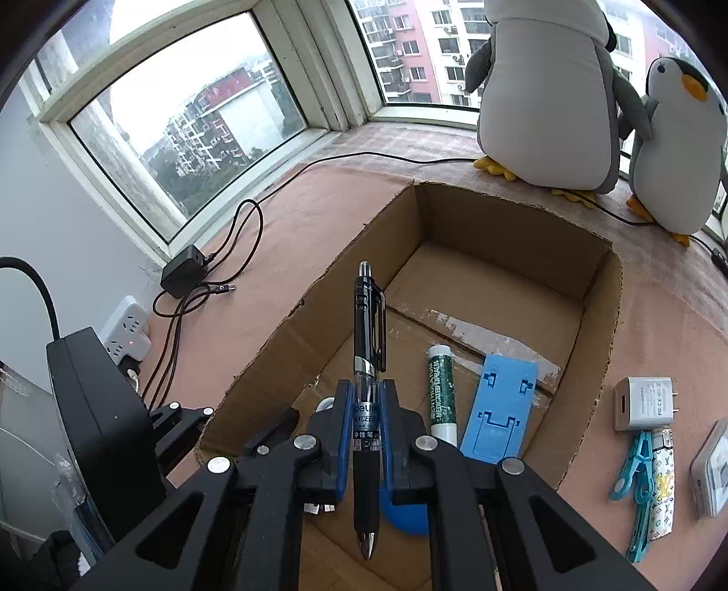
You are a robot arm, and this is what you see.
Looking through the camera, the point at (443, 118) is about 14.6 inches away.
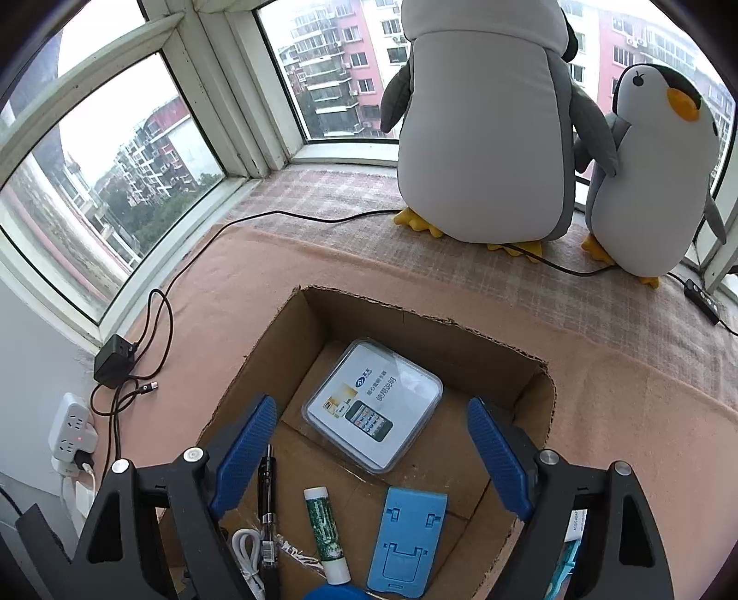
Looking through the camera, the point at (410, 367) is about 6.9 inches away.
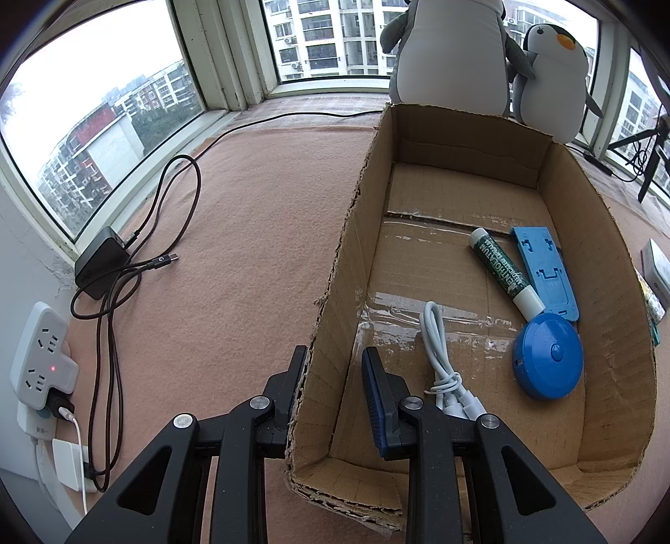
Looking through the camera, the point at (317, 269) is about 6.8 inches away.
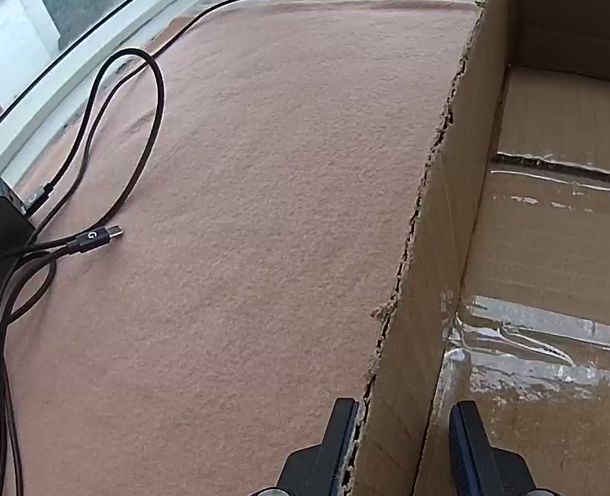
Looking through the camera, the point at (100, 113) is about 12.1 inches away.
